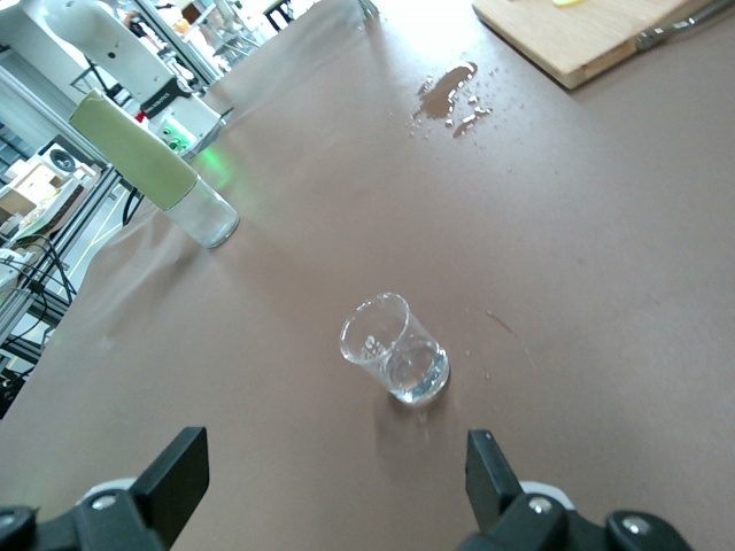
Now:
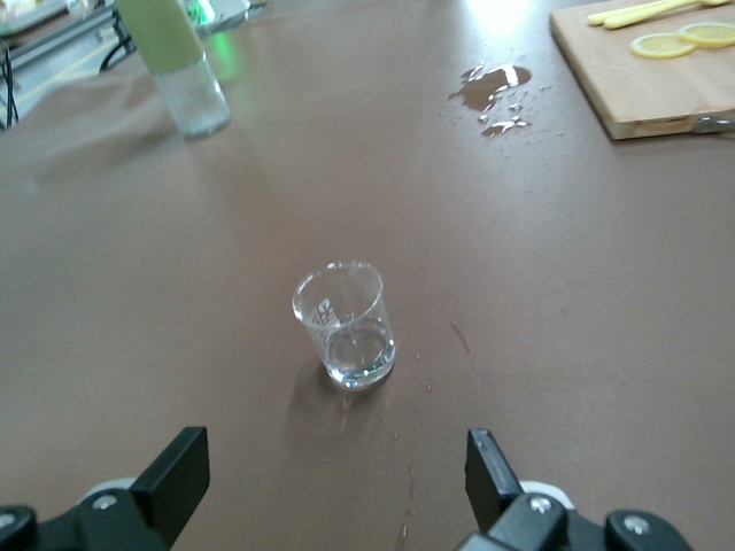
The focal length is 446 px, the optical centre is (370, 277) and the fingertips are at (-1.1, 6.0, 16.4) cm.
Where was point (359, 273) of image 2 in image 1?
[386, 302]
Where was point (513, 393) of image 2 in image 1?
[563, 351]
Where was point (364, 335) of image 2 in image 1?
[416, 353]
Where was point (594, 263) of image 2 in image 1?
[592, 206]
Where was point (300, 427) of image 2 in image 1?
[391, 454]
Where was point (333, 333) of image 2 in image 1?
[388, 362]
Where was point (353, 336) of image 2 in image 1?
[406, 358]
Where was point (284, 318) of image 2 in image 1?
[343, 365]
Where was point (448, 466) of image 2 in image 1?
[531, 438]
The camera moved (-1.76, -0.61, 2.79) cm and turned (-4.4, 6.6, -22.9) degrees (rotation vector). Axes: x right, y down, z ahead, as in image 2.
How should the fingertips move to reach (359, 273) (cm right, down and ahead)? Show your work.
Same point in image 1: (386, 302)
Lens distortion: small
With the camera's turn undone = (386, 302) rotated by (4.4, -6.6, 22.9) degrees = (332, 263)
Disparity in x = 332 - 359 = -27 px
Pixels from centre = 332 - 370 = -38 px
Depth = (focal length * move right - pixels from centre * move ahead) / disparity = (446 * (-1.76) - (-38) * 2.79) / (-27) = (-784.96 - (-106.02)) / (-27) = -678.94 / (-27) = 25.1 cm
Right of the camera = (x - centre x) * depth / focal length = (359 - 370) * 25.1 / 446 = -0.6 cm
Down from the camera = (y - centre y) * depth / focal length = (273 - 277) * 25.1 / 446 = -0.2 cm
From the fingertips = (right, down, depth) - fingertips = (-0.6, -0.2, 25.1) - (-1.1, 6.0, 16.4) = (0.5, -6.2, 8.7) cm
If I closed now, would that point be between the fingertips? no
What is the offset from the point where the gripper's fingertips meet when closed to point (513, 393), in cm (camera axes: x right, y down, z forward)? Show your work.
Same point in image 1: (563, 351)
Lens distortion: small
With the camera's turn undone = (563, 351) rotated by (4.4, -6.6, 22.9) degrees = (469, 371)
Disparity in x = 469 - 513 = -44 px
Pixels from centre = 469 - 370 = 99 px
Depth = (focal length * move right - pixels from centre * move ahead) / disparity = (446 * (-1.76) - 99 * 2.79) / (-44) = (-784.96 - 276.21) / (-44) = -1061.17 / (-44) = 24.1 cm
Right of the camera = (x - centre x) * depth / focal length = (513 - 370) * 24.1 / 446 = 7.7 cm
Down from the camera = (y - centre y) * depth / focal length = (393 - 277) * 24.1 / 446 = 6.3 cm
From the fingertips = (right, down, depth) - fingertips = (7.7, 6.3, 24.1) - (-1.1, 6.0, 16.4) = (8.8, 0.3, 7.7) cm
If I closed now, would that point be between the fingertips? no
